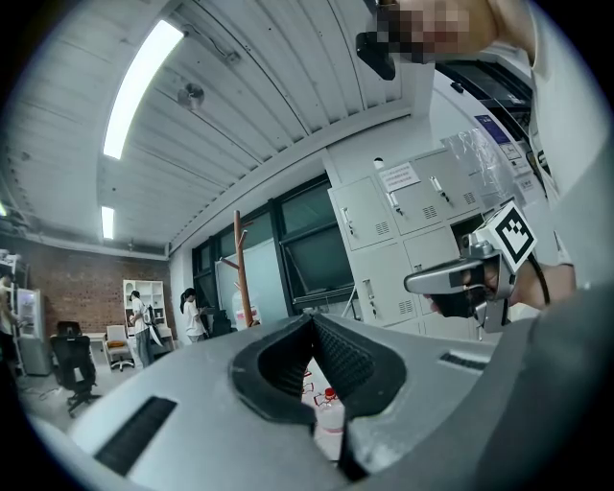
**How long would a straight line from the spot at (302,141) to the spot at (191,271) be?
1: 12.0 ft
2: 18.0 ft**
1

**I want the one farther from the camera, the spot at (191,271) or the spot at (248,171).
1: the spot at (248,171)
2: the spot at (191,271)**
2

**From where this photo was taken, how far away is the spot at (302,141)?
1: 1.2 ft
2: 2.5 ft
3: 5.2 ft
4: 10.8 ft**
3

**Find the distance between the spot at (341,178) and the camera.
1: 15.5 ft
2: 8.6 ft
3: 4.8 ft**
3

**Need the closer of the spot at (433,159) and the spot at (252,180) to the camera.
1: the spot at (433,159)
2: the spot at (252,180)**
1

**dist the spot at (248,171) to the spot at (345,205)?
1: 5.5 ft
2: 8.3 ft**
1

